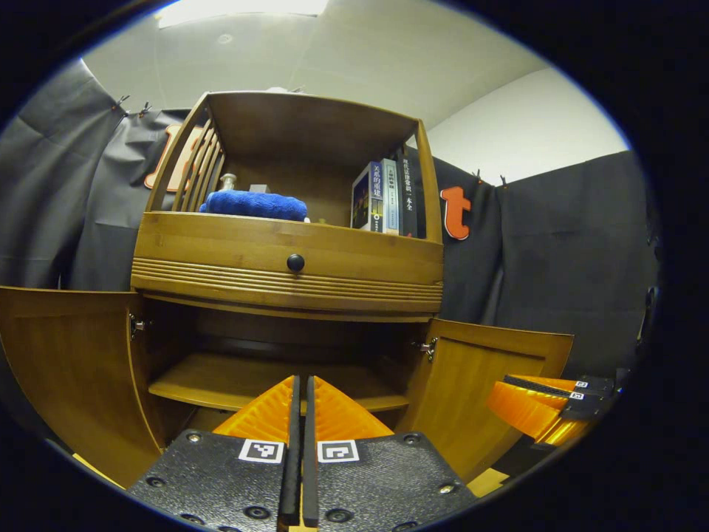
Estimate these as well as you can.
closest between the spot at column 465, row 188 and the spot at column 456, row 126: spot at column 465, row 188
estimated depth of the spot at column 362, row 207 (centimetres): 59.5
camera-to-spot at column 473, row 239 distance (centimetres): 94.6
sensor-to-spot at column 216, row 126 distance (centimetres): 49.9
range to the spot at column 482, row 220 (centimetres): 96.4
